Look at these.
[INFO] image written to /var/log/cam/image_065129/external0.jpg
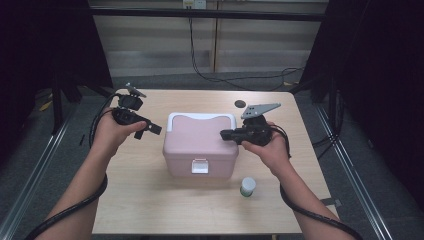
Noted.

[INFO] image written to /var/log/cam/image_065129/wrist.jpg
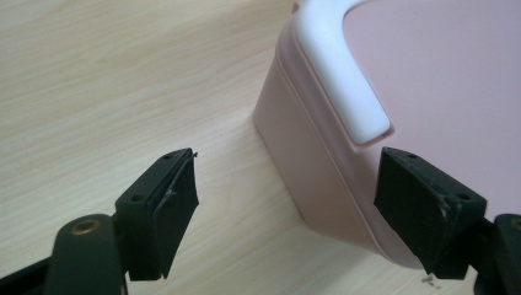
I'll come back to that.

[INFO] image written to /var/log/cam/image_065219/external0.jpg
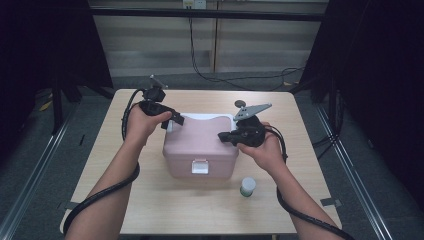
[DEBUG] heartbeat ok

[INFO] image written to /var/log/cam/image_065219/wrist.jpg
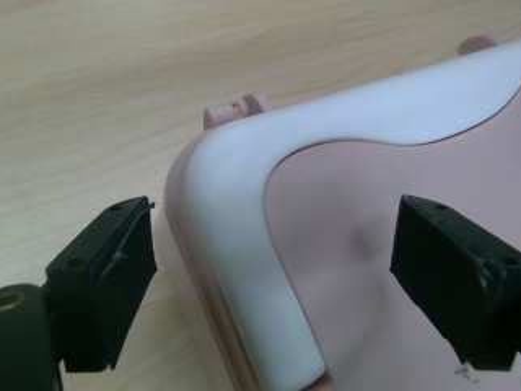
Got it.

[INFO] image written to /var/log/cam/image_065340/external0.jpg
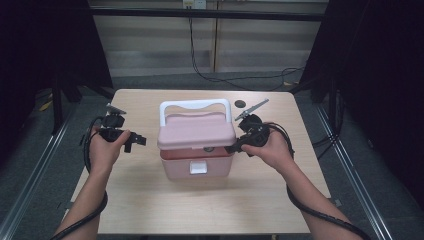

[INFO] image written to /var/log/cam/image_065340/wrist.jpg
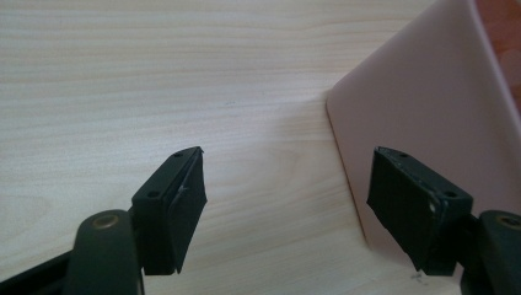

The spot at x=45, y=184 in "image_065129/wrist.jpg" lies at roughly 22.9 cm from the camera.
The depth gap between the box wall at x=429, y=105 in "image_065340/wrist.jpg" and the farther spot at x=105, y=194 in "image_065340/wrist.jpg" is 2.5 cm.
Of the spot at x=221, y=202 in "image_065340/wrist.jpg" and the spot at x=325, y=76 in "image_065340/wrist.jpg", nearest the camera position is the spot at x=221, y=202 in "image_065340/wrist.jpg".
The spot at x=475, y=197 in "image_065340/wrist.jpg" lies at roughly 11.7 cm from the camera.
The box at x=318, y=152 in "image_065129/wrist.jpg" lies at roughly 16.1 cm from the camera.
